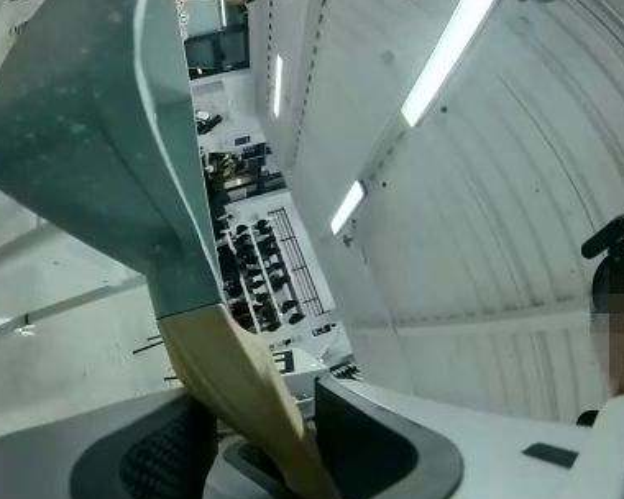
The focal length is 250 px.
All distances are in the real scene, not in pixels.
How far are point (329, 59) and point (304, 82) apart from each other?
857 millimetres

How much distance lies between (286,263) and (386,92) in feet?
10.076

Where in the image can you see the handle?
(232, 363)

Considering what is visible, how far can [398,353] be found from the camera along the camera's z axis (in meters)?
3.716

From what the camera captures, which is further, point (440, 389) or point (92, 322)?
point (440, 389)

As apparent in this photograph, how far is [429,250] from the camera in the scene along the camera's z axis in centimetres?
264.1

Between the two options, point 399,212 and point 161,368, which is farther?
point 399,212

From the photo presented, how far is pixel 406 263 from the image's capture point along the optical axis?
3071mm

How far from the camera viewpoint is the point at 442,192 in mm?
2239

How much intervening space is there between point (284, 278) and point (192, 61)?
495.4cm

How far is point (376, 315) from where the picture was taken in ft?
13.182

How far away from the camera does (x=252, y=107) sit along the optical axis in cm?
492.4

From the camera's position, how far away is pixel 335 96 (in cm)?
323.8

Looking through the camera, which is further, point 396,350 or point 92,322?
point 396,350

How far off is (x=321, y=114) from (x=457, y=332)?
3.590 m

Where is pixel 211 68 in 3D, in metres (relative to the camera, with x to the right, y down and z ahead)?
(-2.057, -4.043, 4.458)

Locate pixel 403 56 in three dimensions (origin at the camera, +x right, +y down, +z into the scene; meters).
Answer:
(0.907, -1.791, 1.985)

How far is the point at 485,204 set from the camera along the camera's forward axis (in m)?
1.858

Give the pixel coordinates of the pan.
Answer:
(76, 119)
